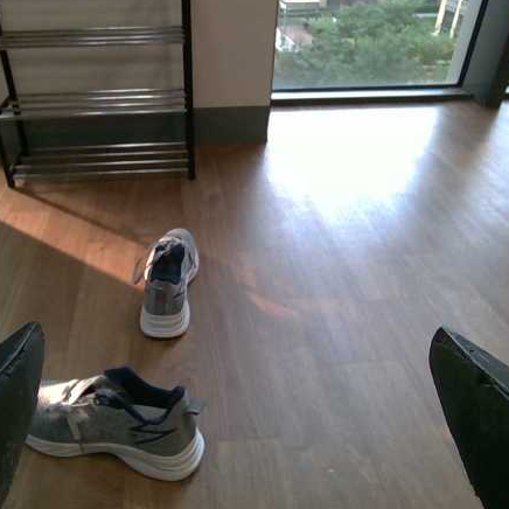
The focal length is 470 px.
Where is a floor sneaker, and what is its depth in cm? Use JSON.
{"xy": [172, 264], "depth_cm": 76.7}
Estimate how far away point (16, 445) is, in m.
0.09
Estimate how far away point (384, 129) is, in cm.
163.3
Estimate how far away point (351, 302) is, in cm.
87.1
